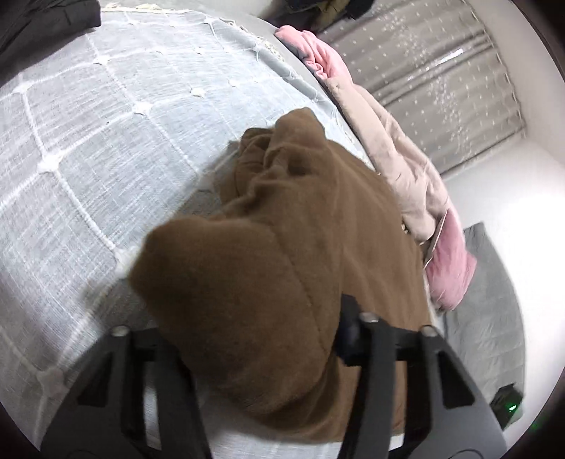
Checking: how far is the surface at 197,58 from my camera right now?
Its depth is about 7.5 inches.
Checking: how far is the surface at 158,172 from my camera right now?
Its depth is about 4.5 inches.
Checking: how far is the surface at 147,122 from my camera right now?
Its depth is about 4.6 inches.
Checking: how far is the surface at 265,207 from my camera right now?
Its depth is about 3.3 inches.
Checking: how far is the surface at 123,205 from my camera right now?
Its depth is about 3.6 inches.
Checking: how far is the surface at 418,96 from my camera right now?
Its depth is about 60.4 inches.
